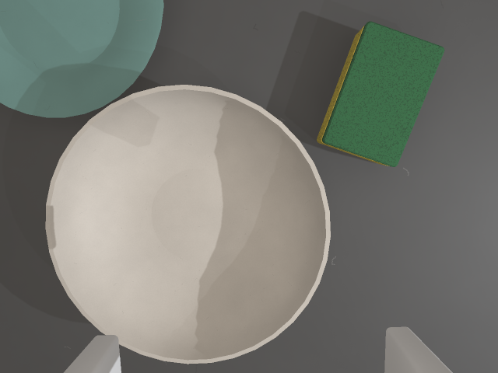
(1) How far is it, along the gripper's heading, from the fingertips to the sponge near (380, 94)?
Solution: Counting only the direction the gripper points, the sponge near (380, 94) is ahead of the jaw tips by 11.5 centimetres.
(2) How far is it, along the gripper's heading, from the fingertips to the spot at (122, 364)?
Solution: Counting only the direction the gripper points, the spot at (122, 364) is ahead of the jaw tips by 15.3 centimetres.
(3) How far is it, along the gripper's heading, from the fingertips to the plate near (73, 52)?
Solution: Counting only the direction the gripper points, the plate near (73, 52) is ahead of the jaw tips by 15.0 centimetres.
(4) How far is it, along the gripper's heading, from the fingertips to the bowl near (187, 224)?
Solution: Counting only the direction the gripper points, the bowl near (187, 224) is ahead of the jaw tips by 14.6 centimetres.
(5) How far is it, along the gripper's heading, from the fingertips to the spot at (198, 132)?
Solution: Counting only the direction the gripper points, the spot at (198, 132) is ahead of the jaw tips by 13.7 centimetres.
